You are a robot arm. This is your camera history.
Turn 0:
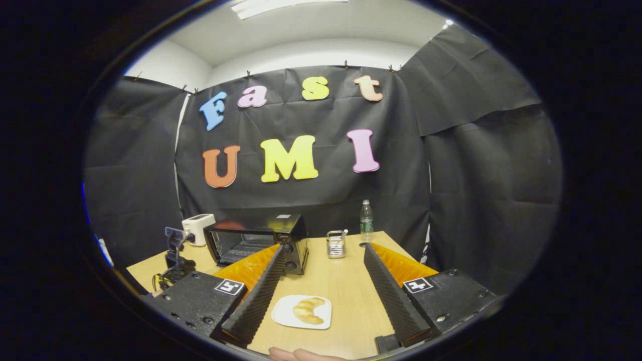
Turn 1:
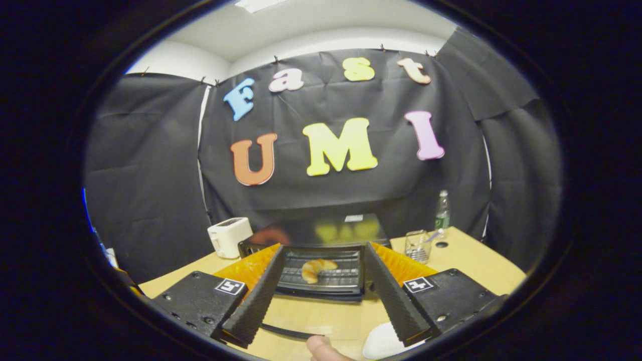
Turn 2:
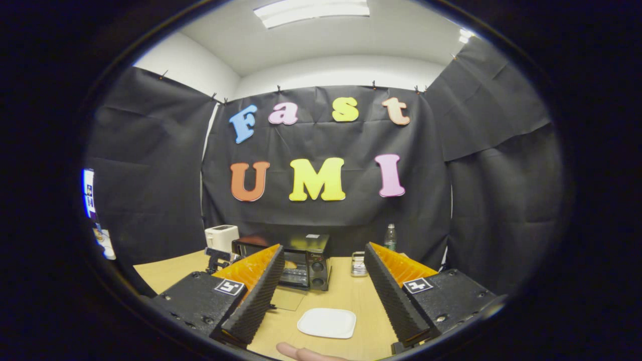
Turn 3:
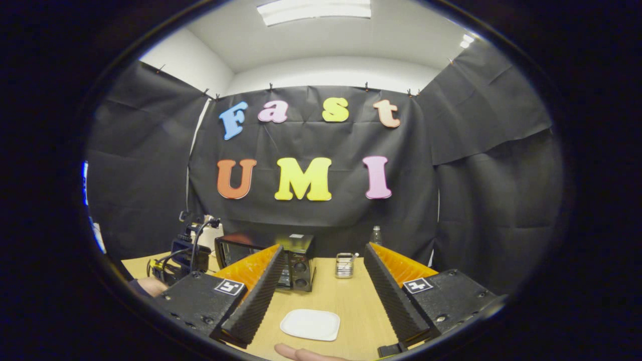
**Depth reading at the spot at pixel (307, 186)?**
1002 millimeters.

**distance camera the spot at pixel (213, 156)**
1020 millimeters.

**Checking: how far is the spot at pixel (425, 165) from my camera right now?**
942 millimeters.

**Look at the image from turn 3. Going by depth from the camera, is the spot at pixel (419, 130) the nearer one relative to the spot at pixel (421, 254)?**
No.

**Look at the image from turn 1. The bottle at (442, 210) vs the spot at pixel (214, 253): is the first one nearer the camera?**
Yes.

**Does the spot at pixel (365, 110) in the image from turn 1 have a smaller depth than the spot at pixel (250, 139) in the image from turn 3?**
Yes.

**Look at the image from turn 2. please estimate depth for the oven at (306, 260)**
446 millimeters.

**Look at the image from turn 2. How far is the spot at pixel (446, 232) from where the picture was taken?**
784 millimeters.

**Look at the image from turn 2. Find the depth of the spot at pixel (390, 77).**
1274 millimeters.

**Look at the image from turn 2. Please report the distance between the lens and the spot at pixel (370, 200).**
934 millimeters.

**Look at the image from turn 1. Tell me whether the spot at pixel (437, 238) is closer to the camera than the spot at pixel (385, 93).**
Yes.

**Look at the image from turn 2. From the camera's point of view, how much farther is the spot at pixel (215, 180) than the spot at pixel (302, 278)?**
558 millimeters.

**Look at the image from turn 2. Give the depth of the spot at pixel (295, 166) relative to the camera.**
1060 millimeters.

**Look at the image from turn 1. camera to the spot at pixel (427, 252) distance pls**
381 millimeters.

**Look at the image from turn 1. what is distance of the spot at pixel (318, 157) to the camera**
809 millimeters.

